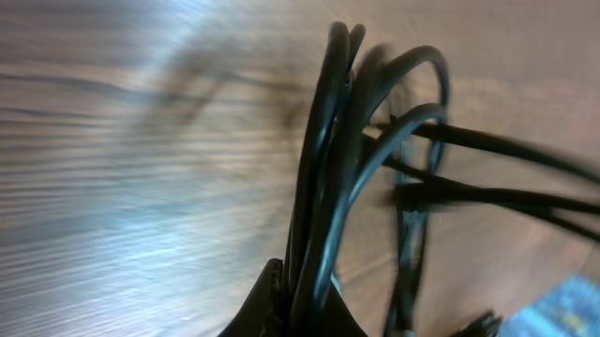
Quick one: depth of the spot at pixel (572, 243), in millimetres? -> Somewhere near 600 mm.
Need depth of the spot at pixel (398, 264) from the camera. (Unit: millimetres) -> 313 mm or so.
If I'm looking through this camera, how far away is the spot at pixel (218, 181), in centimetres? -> I'd estimate 18.3 cm.
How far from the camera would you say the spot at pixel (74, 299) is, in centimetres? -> Roughly 16.5 cm from the viewpoint.
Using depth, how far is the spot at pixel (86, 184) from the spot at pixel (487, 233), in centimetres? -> Somewhere around 43.2 cm.
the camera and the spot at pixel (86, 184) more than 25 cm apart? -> No
